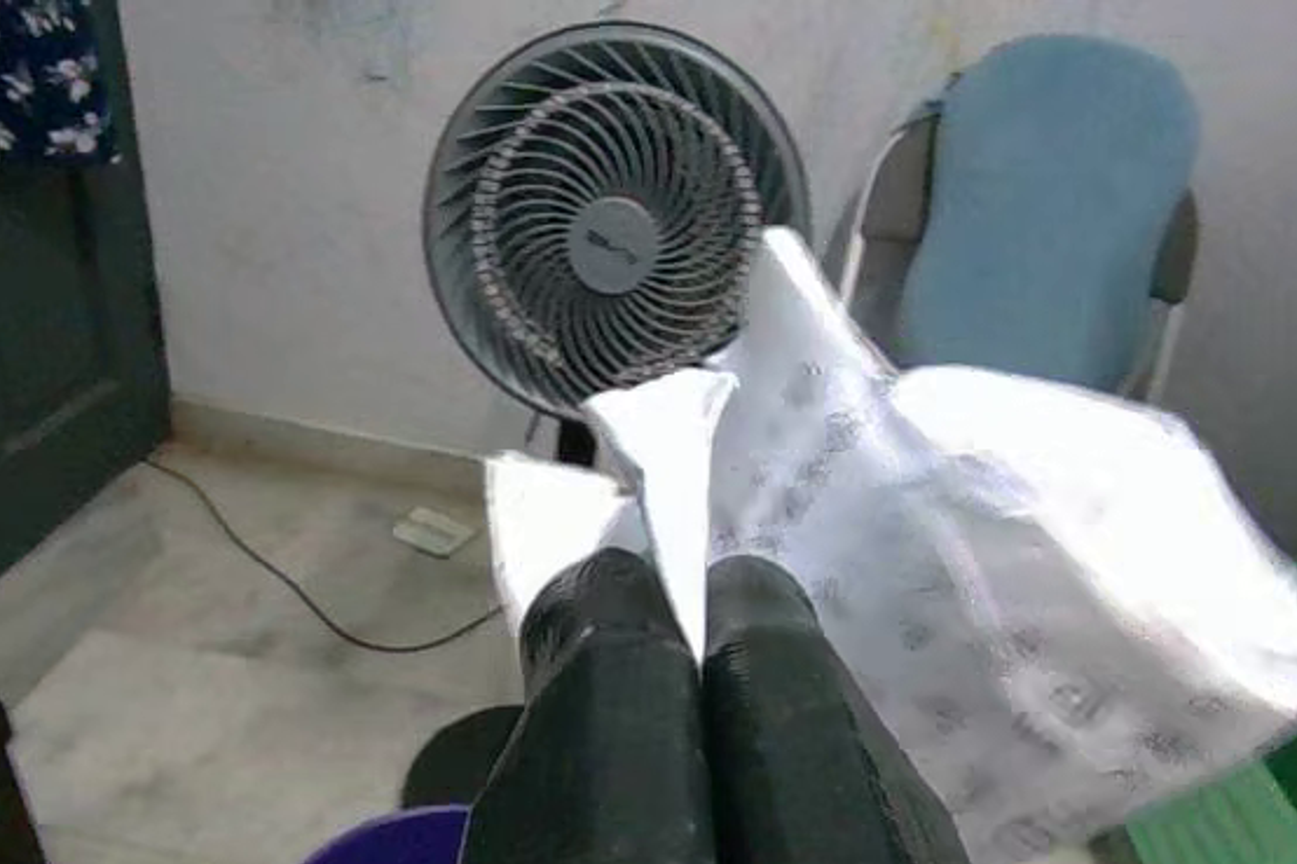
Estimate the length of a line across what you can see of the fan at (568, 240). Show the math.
Physical size ≈ 24.7 cm
Opposite edges: (460, 339), (747, 80)
Size in the image = sqrt((747 - 460)^2 + (339 - 80)^2) = 387 px
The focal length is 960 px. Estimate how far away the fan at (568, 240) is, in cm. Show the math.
Distance = focal length * physical size / size in the image = 960 * 24.7 / 387 = 61.3 cm
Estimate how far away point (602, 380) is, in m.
0.67
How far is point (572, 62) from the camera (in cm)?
58.5
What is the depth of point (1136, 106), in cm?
106.0
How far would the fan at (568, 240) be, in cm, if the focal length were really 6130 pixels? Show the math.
Distance = focal length * physical size / size in the image = 6130 * 24.7 / 387 = 391.2 cm
